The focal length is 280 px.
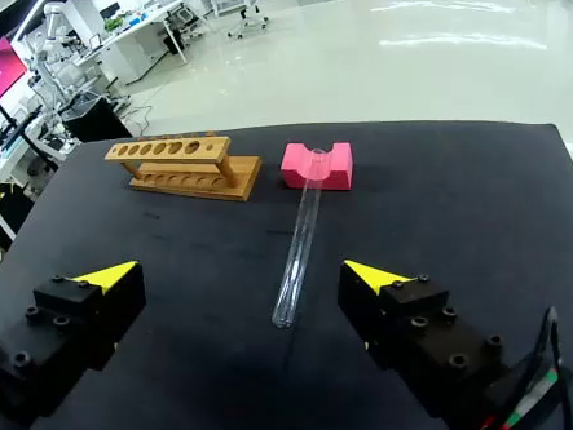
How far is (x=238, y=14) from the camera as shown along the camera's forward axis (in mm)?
3306

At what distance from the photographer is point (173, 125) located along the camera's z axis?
203.9 cm

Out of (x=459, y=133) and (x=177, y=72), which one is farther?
(x=177, y=72)

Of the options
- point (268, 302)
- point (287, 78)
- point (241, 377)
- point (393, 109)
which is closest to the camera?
point (241, 377)

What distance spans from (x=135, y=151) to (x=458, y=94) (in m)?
1.88

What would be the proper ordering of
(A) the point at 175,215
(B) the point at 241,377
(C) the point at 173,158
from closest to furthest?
(B) the point at 241,377 < (C) the point at 173,158 < (A) the point at 175,215

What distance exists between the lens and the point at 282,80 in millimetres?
1977

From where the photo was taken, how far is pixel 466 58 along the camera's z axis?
1.58 meters

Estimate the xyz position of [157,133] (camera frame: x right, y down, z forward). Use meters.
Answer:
(-1.085, -0.669, 2.044)

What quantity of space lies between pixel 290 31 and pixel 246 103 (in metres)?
1.37

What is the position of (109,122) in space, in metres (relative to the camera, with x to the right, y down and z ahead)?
(-1.363, -0.685, 1.700)

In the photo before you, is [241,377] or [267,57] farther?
[267,57]

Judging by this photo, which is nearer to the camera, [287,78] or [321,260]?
[321,260]

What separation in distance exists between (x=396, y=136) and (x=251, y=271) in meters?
0.26

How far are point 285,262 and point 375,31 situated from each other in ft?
8.74

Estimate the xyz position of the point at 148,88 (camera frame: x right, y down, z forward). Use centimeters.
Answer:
(-167.4, -151.8, 276.0)

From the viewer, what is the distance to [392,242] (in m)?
0.27

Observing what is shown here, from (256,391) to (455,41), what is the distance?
271.9 centimetres

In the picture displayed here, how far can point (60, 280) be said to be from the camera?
0.07 meters

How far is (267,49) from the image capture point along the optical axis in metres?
2.40

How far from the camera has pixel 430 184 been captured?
29.2 centimetres

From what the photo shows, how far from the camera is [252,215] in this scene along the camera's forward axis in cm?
33.9

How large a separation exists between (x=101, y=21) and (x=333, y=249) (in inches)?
285.50
